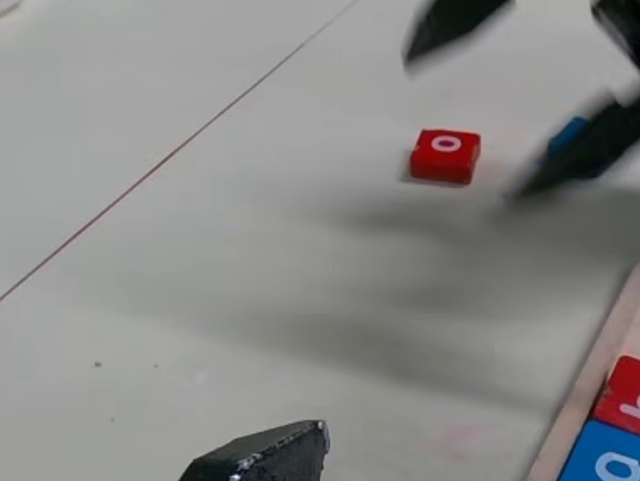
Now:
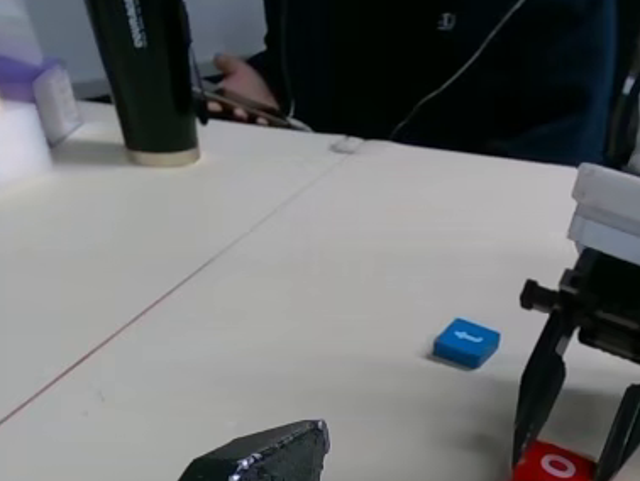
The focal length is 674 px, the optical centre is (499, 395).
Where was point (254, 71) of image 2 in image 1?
out of view
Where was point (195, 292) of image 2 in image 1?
[286, 81]
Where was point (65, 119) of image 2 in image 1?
out of view
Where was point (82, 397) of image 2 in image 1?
[170, 195]
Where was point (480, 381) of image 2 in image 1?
[601, 193]
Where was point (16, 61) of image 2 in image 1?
out of view
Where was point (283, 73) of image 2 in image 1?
out of view
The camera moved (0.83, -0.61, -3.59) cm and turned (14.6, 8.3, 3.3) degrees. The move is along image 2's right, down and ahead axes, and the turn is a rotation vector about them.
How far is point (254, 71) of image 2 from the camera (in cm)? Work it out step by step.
Same point in image 1: out of view, so can't triangulate
Estimated depth ≈ 97.6 cm
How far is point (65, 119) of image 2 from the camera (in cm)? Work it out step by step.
Same point in image 1: out of view, so can't triangulate
Estimated depth ≈ 68.3 cm
